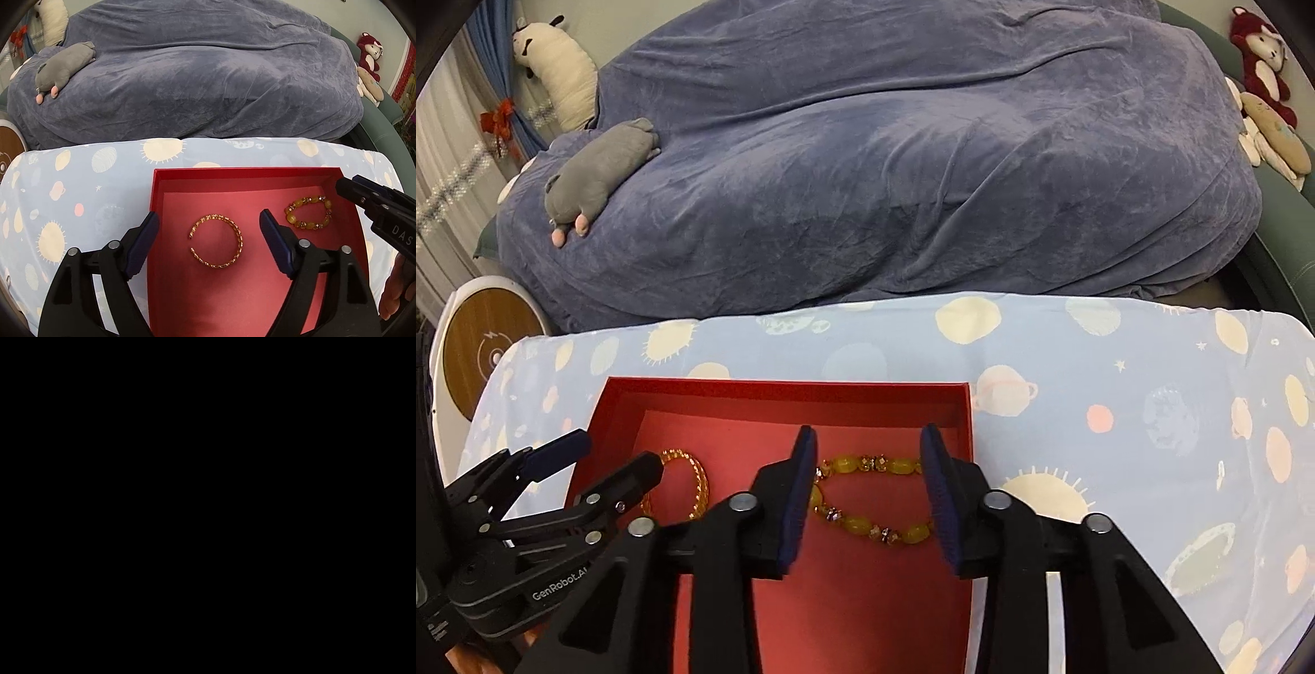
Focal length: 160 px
Q: Depth of the blue-grey blanket located at (208, 65) from the viewer?
(A) 2260 mm (B) 537 mm (C) 1102 mm (D) 4635 mm
A: B
Q: the depth at pixel (254, 268)?
(A) 144 mm (B) 315 mm
A: A
Q: distance camera the red open box located at (242, 173)
(A) 164 mm (B) 237 mm (C) 113 mm (D) 343 mm
A: A
Q: what is distance of pixel (338, 162) to the camera
(A) 244 mm (B) 371 mm (C) 105 mm (D) 160 mm
A: A
Q: Pixel (307, 95) vs pixel (92, 191), which is nearer the lens?
(A) pixel (307, 95) (B) pixel (92, 191)
A: B
Q: i need the depth for the tablecloth located at (78, 197)
(A) 168 mm (B) 83 mm
A: A
